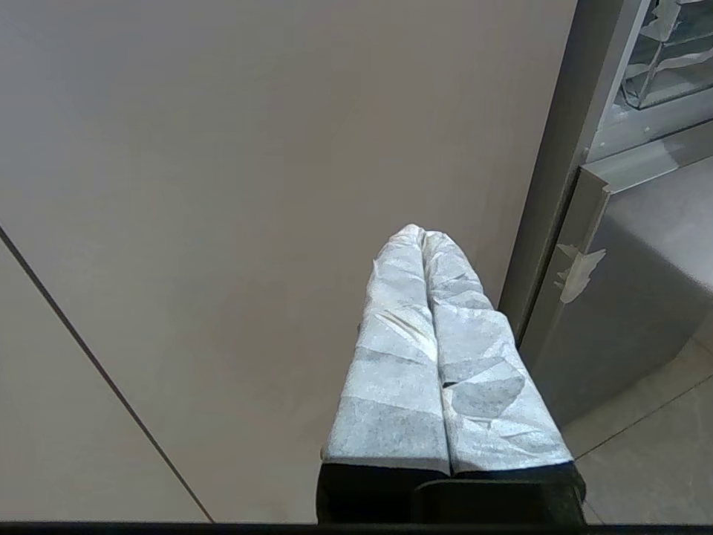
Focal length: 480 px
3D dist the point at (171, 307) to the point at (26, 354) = 10 centimetres
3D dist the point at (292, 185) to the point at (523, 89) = 25 centimetres
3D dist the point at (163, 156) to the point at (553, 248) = 59 centimetres
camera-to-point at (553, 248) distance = 72 centimetres
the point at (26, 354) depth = 35 centimetres
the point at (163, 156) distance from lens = 32 centimetres
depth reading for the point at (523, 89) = 46 centimetres
